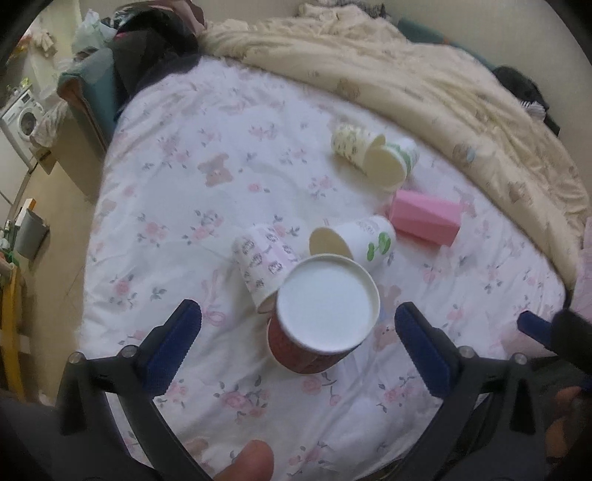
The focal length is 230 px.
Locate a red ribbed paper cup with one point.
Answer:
(307,355)

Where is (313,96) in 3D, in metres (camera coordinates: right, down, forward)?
(0.038, -0.324, 0.454)

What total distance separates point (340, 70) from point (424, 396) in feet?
1.986

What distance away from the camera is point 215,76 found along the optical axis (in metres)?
0.493

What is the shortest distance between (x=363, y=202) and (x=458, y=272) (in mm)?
176

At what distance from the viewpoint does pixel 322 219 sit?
0.297m

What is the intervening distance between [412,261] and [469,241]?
0.122 meters

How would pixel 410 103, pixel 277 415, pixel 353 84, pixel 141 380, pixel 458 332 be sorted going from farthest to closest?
pixel 353 84 → pixel 410 103 → pixel 458 332 → pixel 277 415 → pixel 141 380

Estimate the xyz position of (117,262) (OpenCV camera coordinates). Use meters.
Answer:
(-0.228, 0.032, 0.222)

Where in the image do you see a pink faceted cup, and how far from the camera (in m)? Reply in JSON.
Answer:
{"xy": [425, 218], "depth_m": 0.259}

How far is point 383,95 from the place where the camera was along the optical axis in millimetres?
387

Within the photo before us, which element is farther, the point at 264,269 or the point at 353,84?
the point at 353,84

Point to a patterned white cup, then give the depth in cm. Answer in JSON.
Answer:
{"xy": [262, 259], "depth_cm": 20.3}

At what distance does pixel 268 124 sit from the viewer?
1.286 feet

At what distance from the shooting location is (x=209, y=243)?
0.870 feet

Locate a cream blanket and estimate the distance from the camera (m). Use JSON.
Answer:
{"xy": [444, 96], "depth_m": 0.429}

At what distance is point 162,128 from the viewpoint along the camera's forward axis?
36.0cm

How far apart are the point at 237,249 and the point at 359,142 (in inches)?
9.26

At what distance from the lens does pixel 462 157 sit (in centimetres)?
33.9

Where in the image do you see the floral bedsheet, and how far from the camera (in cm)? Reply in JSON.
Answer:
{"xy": [177, 207], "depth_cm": 28.3}

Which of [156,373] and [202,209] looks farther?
[202,209]

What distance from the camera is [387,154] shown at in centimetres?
28.5
